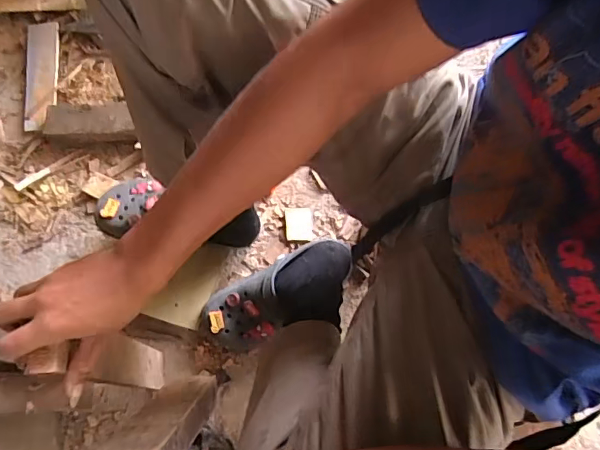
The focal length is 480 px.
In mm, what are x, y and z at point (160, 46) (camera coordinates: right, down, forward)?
(-113, -144, 390)

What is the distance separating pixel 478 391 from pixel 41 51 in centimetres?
98.8

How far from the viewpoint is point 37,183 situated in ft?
2.843

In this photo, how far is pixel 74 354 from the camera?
0.437 meters

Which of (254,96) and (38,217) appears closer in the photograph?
(254,96)

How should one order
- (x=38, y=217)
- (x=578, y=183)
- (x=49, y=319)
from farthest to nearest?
1. (x=38, y=217)
2. (x=49, y=319)
3. (x=578, y=183)

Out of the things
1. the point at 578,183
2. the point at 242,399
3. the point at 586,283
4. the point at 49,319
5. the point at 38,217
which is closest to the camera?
the point at 586,283

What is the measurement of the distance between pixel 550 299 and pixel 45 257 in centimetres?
79.6

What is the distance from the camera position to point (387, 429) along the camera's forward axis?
431 mm

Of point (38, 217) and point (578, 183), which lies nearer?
point (578, 183)

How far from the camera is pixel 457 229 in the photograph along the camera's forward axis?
15.35 inches

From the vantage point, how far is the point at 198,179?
1.284 feet

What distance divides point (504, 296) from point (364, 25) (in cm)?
23.3

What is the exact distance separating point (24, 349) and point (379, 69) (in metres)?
0.367

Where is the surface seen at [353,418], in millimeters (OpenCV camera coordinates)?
(49, 179, 447)

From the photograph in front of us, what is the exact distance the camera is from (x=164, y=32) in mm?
379

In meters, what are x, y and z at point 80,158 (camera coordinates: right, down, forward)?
(-0.402, -0.122, 0.886)

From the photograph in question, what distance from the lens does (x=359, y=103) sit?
0.361m

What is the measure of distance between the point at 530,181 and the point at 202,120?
1.026 feet

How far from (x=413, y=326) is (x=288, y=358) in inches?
7.28

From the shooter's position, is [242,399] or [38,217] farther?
[38,217]

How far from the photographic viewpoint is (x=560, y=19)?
0.831ft

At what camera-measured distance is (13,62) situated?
964 mm
